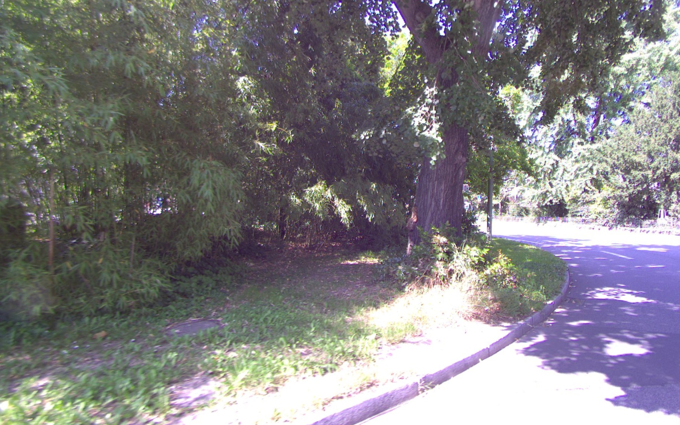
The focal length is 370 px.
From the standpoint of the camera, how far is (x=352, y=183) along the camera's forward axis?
9149 millimetres

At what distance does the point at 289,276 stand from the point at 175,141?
2.76m

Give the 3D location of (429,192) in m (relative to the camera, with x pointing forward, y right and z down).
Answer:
(6.62, 1.60, -0.34)

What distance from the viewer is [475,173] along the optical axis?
15494mm

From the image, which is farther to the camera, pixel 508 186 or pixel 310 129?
pixel 508 186

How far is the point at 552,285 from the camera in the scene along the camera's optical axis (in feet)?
23.0

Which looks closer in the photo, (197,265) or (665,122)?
(197,265)

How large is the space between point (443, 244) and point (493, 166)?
1213 centimetres

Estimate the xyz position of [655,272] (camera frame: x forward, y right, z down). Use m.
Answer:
(9.68, 8.32, 1.53)

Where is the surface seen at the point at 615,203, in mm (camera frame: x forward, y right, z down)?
(30940, 23154, -696)

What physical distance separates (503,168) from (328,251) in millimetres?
11725

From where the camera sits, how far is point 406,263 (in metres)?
5.87

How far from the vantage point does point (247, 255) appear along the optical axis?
8119 millimetres

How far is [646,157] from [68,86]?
33380 millimetres

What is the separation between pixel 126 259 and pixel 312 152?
6195mm

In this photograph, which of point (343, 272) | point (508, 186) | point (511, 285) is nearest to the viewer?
point (511, 285)

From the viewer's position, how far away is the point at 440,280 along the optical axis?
5803 millimetres

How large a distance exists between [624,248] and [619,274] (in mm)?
7570

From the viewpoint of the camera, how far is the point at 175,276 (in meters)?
5.31

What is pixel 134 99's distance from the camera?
15.9 feet

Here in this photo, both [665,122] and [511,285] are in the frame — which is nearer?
[511,285]

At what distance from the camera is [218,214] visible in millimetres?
4893

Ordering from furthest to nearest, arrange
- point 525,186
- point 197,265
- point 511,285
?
point 525,186
point 197,265
point 511,285
